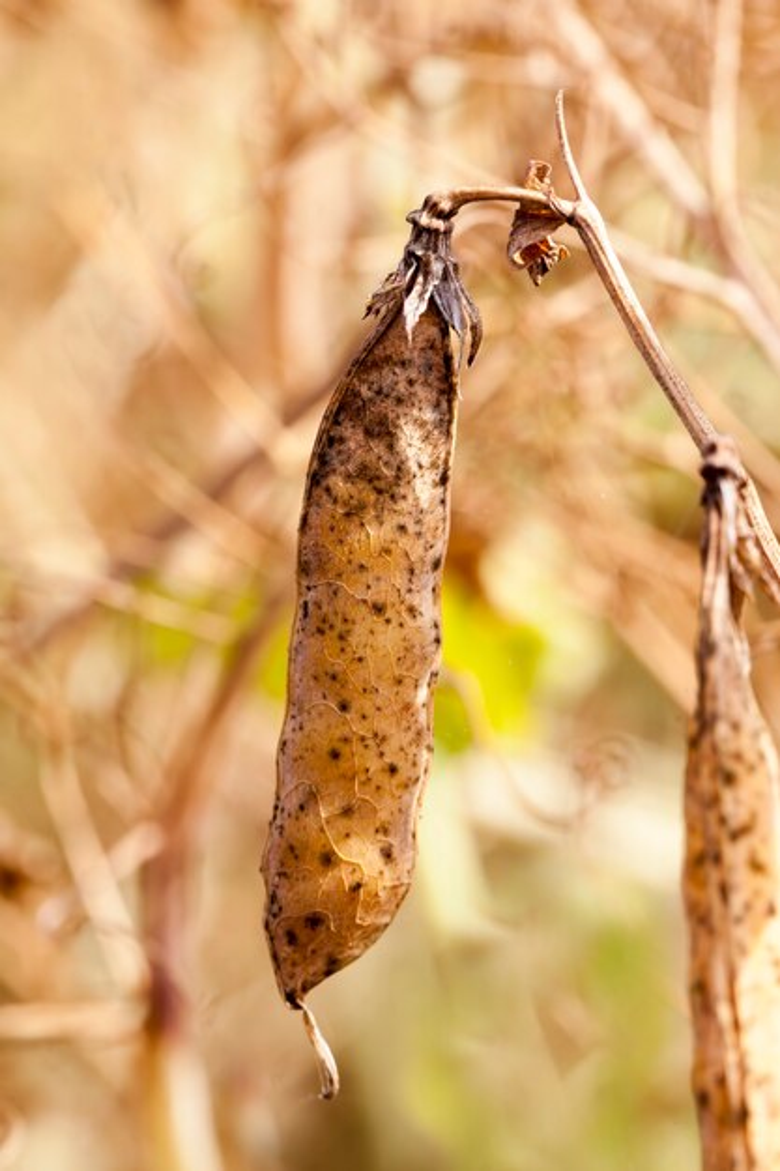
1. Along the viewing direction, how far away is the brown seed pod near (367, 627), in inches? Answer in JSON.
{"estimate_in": 9.3}
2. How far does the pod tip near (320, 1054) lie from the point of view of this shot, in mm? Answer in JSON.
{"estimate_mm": 238}
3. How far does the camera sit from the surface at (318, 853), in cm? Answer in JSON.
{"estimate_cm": 23.8}
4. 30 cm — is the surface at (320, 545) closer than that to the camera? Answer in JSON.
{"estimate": true}
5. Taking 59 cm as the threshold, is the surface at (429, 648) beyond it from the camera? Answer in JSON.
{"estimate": false}
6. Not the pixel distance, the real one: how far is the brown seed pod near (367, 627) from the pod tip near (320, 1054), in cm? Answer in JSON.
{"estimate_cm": 3.8}
